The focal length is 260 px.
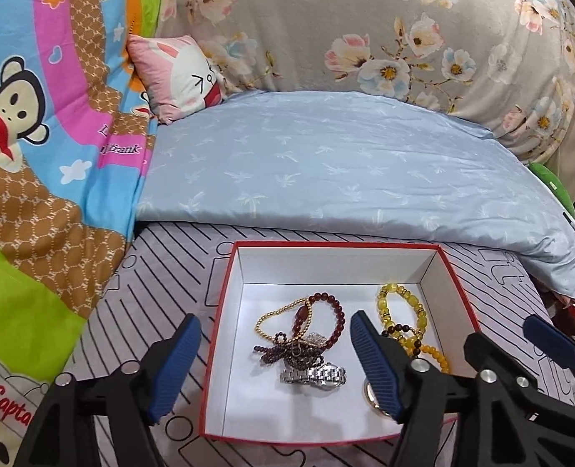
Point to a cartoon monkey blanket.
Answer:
[16, 143]

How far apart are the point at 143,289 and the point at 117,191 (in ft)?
0.610

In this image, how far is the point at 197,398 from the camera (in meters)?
0.182

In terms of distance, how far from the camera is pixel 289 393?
0.192m

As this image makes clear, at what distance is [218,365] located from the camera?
0.170 meters

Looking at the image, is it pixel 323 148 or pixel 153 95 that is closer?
pixel 323 148

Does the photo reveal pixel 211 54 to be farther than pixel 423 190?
Yes

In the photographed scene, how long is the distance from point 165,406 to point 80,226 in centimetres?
36.5

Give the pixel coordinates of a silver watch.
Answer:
[313, 376]

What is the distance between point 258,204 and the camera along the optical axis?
0.349 metres

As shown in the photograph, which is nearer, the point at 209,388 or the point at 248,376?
the point at 209,388

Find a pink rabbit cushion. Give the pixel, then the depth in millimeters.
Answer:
(180, 74), 655 millimeters

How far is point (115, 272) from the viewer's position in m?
0.298

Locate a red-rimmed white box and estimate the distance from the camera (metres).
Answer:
(336, 264), 0.268 metres

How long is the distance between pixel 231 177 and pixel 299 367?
31.3 centimetres

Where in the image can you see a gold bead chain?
(274, 320)

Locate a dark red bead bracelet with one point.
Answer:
(339, 313)

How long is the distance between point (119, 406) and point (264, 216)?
0.304 metres

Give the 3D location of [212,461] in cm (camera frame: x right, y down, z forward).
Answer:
(-5.8, 18.3, 13.8)

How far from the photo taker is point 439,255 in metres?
0.250

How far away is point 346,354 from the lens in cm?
22.2

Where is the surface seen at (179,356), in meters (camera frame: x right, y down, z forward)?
(-0.039, 0.044, 0.079)

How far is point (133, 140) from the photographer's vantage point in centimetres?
44.7
